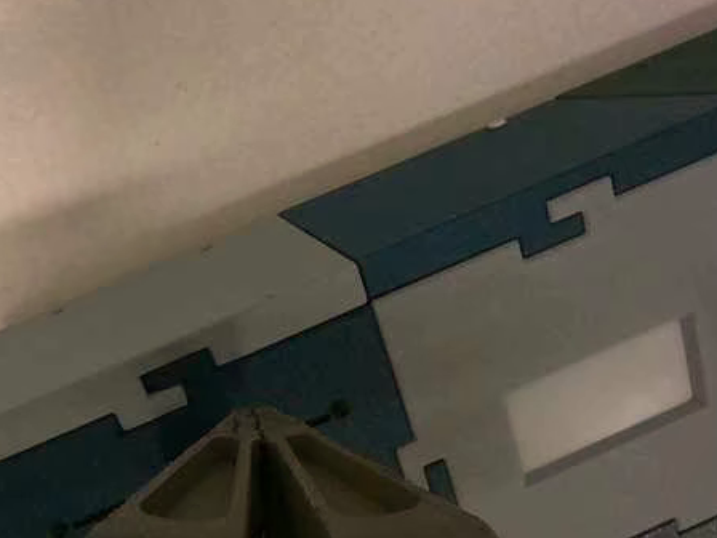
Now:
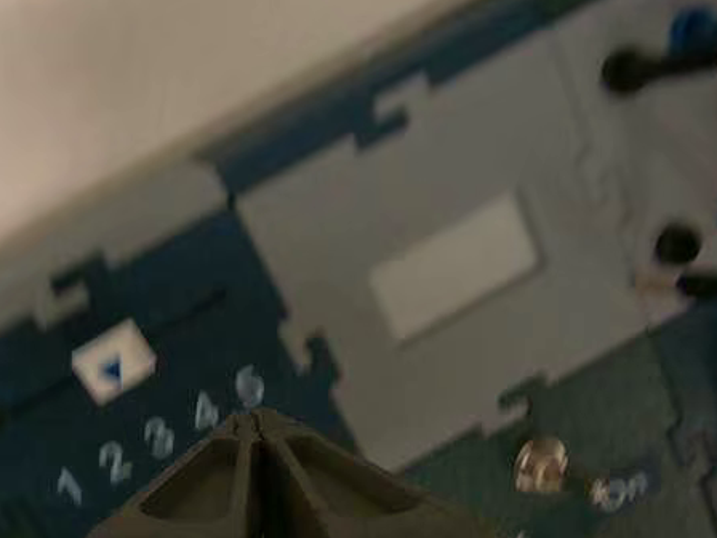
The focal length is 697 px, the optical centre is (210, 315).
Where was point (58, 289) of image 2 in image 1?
[151, 386]
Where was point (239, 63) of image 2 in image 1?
[346, 111]
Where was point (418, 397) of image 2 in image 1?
[537, 537]
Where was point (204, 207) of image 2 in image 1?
[338, 308]
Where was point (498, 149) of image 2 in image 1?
[676, 269]
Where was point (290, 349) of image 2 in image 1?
[407, 475]
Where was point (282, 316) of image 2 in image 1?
[405, 436]
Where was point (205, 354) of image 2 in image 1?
hidden
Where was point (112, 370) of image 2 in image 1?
hidden
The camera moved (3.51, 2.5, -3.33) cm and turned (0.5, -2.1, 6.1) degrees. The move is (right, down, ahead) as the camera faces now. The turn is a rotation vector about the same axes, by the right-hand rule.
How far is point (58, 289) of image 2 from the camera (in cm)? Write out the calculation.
Same point in image 1: (151, 386)
Lens distortion: small
Corrected for the turn = (151, 386) rotated by (-0.5, 2.1, -6.1) degrees = (185, 396)
Parallax in x = 185 - 58 = 127 px
Pixels from centre = 185 - 210 = -25 px
Depth = (focal length * move right - pixels from centre * move ahead) / parallax = (697 * 3.51 - (-25) * (-3.33)) / 127 = (2446.47 - 83.25) / 127 = 2363.22 / 127 = 18.6 cm
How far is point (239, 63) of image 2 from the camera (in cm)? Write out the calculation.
Same point in image 1: (346, 111)
Lens distortion: small
Corrected for the turn = (346, 111) rotated by (-0.5, 2.1, -6.1) degrees = (350, 101)
Parallax in x = 350 - 239 = 111 px
Pixels from centre = 350 - 210 = 140 px
Depth = (focal length * move right - pixels from centre * move ahead) / parallax = (697 * 3.51 - 140 * (-3.33)) / 111 = (2446.47 - (-466.2)) / 111 = 2912.67 / 111 = 26.2 cm
